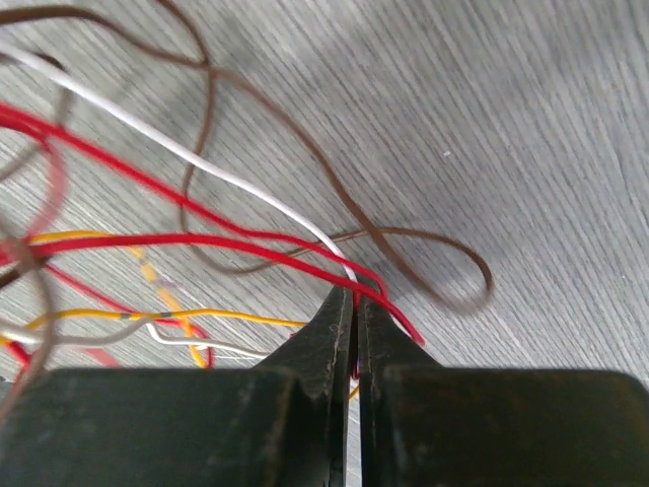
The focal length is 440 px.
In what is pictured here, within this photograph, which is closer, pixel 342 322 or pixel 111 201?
pixel 342 322

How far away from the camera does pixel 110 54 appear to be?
0.110 meters

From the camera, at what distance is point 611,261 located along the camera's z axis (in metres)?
0.131

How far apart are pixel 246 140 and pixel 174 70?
23mm

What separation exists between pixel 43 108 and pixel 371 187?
0.089 m

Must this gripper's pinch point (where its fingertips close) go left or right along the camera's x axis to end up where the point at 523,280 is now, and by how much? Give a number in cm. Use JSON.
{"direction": "right", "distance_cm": 5.6}

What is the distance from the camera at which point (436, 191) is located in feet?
0.402

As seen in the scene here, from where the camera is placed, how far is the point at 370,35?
0.099 meters

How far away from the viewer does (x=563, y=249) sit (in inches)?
5.11

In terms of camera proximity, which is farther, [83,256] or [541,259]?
[83,256]

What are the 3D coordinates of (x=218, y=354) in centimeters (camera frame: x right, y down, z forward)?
(-4.2, 4.5, 18.2)

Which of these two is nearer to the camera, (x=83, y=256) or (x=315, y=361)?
(x=315, y=361)

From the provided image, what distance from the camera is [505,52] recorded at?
0.318 ft

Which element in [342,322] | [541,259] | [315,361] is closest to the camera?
[315,361]

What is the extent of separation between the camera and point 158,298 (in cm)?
16.4

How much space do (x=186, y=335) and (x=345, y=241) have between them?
8.0cm

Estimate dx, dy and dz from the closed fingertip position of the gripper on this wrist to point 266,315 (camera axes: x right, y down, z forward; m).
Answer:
(-0.032, 0.009, 0.015)

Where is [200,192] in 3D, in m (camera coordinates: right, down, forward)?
(-0.036, -0.015, 0.133)

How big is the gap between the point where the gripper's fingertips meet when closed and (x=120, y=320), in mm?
92

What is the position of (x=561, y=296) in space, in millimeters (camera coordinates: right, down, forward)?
(81, 18, 143)

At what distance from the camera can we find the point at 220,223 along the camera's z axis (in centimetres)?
13.5

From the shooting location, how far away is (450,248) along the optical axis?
5.30 inches

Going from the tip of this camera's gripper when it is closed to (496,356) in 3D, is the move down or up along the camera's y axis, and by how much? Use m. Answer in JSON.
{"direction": "down", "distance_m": 0.027}

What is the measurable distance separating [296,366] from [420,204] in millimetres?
66

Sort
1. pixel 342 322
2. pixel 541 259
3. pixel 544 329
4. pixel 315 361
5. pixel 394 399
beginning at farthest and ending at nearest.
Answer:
pixel 544 329 → pixel 541 259 → pixel 342 322 → pixel 315 361 → pixel 394 399

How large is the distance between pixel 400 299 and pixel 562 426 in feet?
0.400

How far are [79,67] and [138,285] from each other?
3.00 inches
